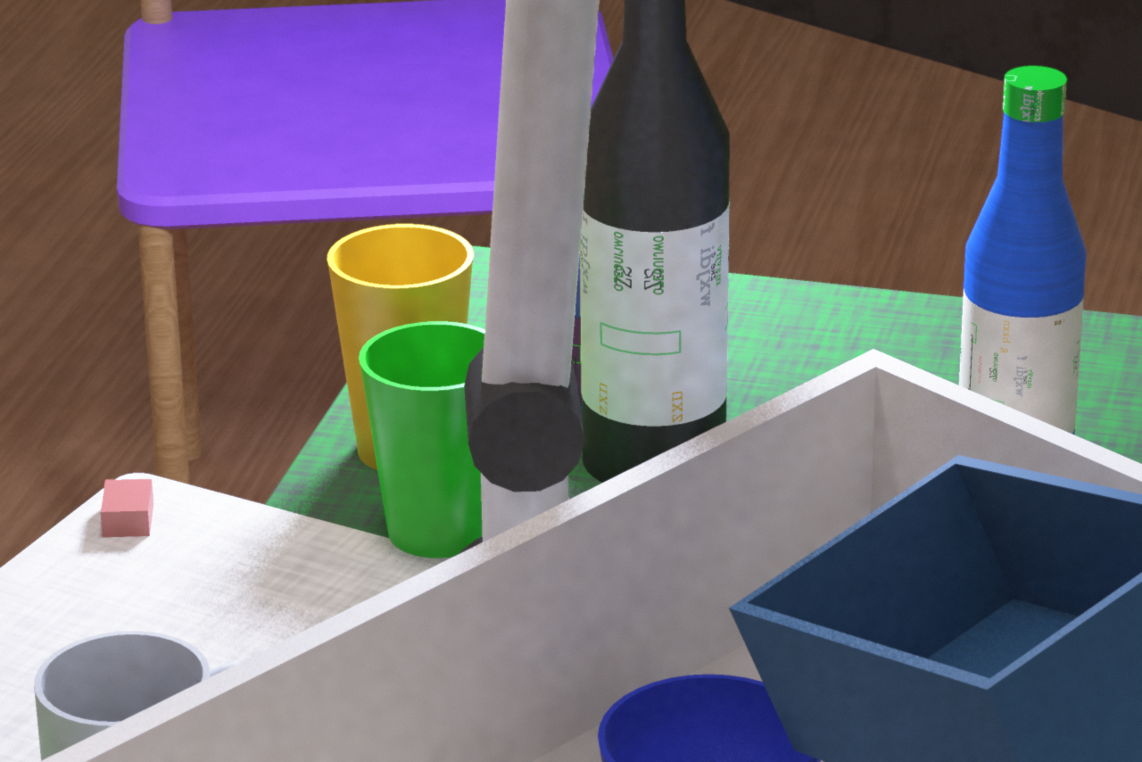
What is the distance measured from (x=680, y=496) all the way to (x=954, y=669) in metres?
0.28

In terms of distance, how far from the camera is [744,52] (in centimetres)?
436.6

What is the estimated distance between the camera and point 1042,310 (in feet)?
5.74

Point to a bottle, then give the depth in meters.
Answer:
(1026,264), 1.739 meters

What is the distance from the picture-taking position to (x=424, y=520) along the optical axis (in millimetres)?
1762

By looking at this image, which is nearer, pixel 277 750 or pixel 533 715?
pixel 277 750

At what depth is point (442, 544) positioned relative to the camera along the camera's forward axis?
69.66 inches

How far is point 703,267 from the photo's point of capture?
70.05 inches

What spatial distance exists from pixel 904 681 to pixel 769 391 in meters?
0.54

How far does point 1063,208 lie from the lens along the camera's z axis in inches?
68.60

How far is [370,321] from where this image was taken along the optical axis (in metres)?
1.80

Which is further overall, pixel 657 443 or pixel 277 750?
pixel 657 443

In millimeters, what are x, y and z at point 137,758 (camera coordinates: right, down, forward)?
(-175, 153, 1425)

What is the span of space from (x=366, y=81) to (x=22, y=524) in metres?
0.57

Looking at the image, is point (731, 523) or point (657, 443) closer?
point (731, 523)

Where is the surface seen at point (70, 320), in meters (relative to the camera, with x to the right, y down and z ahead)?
(-0.529, -0.064, 3.735)

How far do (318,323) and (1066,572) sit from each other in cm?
225.7

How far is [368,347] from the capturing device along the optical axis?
1.76 meters
